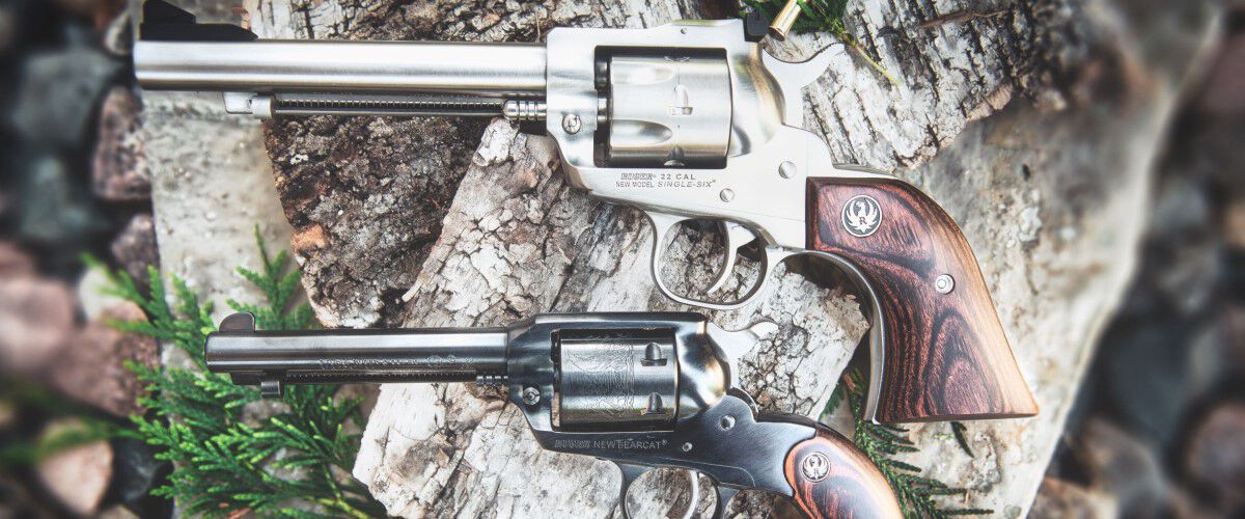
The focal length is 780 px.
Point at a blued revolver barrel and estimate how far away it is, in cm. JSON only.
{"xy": [354, 356], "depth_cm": 26.3}
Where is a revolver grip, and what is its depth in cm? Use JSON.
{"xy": [919, 302], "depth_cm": 28.1}
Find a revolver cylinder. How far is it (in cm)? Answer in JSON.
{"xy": [668, 110], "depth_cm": 27.7}
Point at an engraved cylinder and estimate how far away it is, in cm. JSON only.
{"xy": [616, 380], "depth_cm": 27.1}
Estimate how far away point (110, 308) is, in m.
0.341
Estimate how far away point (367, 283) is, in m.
0.310
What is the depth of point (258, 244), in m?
0.340
